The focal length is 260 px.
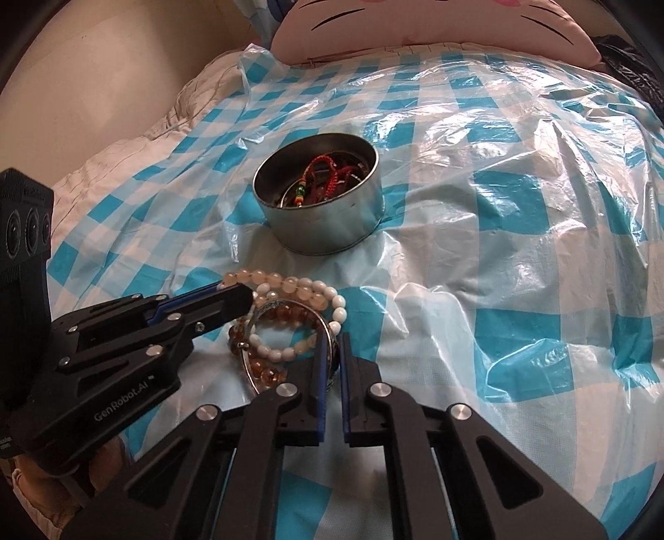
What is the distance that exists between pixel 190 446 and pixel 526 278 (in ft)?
0.58

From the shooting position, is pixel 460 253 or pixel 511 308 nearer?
pixel 511 308

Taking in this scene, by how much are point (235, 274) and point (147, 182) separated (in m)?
0.34

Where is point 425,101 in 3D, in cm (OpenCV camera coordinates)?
(12.8, -24.6, 27.5)

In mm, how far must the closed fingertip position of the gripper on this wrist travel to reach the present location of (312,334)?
19

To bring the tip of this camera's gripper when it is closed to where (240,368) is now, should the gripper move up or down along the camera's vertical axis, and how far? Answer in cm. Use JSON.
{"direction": "down", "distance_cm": 1.9}

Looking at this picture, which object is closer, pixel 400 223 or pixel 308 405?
pixel 308 405

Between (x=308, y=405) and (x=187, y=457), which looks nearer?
(x=187, y=457)

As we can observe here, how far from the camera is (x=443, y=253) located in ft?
0.50

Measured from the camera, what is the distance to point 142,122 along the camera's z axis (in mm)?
534

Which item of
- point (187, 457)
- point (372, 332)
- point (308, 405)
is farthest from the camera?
point (372, 332)

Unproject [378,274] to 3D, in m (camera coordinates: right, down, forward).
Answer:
(0.028, -0.002, 0.156)

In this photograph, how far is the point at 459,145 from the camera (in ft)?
0.64

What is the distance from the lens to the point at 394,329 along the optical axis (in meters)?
0.13

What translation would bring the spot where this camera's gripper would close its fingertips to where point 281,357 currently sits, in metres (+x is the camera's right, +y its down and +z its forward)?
(-0.031, 0.008, 0.009)

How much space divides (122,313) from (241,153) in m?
0.30

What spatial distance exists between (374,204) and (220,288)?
11.5 cm

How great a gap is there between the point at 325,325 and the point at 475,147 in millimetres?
203

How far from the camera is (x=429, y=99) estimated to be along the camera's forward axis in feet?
0.91

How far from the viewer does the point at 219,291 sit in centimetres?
12.4

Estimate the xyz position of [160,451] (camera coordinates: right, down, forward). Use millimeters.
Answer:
(-48, 48, 46)

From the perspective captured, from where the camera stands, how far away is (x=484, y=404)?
91mm

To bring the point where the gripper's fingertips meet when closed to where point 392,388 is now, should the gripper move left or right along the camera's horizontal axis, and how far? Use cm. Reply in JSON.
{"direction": "right", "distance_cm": 1.9}

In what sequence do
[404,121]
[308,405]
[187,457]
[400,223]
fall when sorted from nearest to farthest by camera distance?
[187,457] → [308,405] → [400,223] → [404,121]

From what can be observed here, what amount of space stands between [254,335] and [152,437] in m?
0.10

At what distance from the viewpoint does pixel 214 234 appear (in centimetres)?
22.5

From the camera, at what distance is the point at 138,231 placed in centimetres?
26.3
